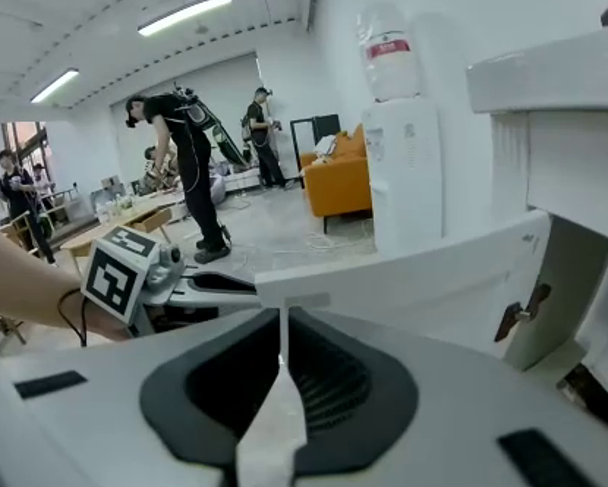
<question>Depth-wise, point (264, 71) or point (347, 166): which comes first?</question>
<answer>Point (347, 166)</answer>
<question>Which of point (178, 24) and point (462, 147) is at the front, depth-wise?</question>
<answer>Point (462, 147)</answer>
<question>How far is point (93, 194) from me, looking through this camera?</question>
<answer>3.49 meters</answer>
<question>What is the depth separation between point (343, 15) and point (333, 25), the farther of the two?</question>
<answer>0.32 meters</answer>
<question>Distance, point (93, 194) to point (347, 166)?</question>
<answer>5.25 meters</answer>
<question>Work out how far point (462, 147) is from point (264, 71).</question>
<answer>3.44 meters</answer>
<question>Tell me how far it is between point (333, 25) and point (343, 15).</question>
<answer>0.43 meters</answer>
